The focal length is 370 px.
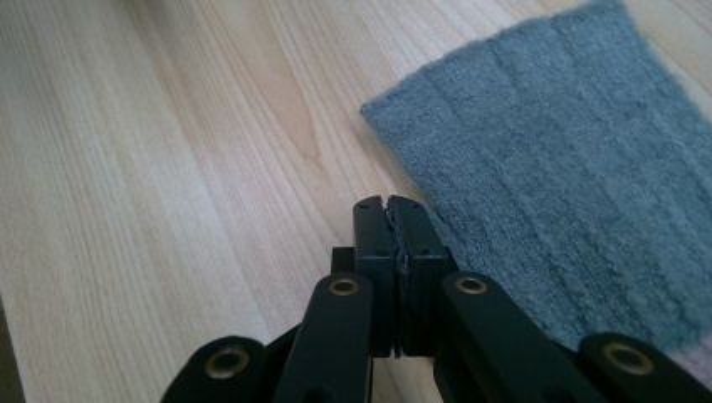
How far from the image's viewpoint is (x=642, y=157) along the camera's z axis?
0.11 meters

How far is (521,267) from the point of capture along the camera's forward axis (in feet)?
0.29

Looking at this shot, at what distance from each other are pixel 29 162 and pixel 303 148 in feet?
0.36

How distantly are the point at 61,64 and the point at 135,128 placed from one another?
5.0 centimetres

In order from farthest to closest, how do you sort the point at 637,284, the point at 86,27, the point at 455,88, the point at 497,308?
the point at 86,27 > the point at 455,88 > the point at 637,284 > the point at 497,308

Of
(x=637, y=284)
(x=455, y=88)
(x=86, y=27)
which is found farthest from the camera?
(x=86, y=27)

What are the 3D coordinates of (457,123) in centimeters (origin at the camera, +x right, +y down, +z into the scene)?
(3.4, -2.6, 12.1)

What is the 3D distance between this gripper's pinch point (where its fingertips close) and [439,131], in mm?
36

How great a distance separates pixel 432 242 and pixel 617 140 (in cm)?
8.1

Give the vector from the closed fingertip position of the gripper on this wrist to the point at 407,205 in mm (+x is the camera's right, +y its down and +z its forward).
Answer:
(4, -5, -19)

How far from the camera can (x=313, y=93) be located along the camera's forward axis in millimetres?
133

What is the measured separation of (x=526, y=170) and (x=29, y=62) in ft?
0.66

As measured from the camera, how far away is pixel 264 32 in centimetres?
14.2

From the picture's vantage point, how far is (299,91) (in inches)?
5.26

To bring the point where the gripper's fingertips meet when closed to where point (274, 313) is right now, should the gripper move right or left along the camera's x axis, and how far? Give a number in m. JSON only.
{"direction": "left", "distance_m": 0.034}

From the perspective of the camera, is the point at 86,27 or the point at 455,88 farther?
the point at 86,27

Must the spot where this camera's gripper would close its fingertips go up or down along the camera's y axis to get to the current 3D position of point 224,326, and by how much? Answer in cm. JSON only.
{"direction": "down", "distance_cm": 3.3}

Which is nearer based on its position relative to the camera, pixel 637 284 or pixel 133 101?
pixel 637 284

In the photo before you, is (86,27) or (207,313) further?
(86,27)

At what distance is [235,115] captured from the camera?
134 mm

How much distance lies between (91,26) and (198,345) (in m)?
0.14

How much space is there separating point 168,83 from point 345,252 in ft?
0.35

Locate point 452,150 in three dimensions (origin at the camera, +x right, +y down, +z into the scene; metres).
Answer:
(0.032, -0.017, 0.119)

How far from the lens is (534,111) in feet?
0.39

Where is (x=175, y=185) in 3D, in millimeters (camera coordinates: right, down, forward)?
(-64, -6, 130)

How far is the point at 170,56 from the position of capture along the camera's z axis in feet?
0.48

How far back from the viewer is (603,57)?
0.12 meters
